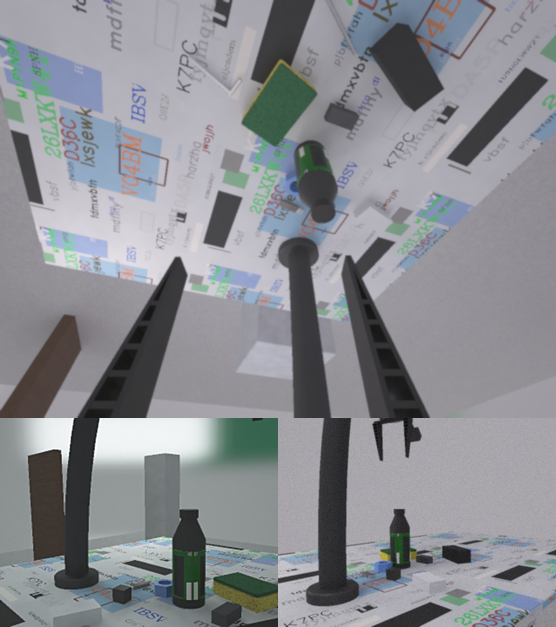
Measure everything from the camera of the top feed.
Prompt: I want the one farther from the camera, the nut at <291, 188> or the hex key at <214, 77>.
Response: nut

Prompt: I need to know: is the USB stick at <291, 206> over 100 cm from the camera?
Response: nope

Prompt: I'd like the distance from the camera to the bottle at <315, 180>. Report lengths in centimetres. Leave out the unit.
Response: 33.5

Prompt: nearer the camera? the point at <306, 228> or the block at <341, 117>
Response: block at <341, 117>

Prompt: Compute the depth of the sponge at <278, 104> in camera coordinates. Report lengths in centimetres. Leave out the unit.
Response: 35.7

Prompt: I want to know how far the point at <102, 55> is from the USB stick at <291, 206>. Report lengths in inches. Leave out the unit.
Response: 14.1

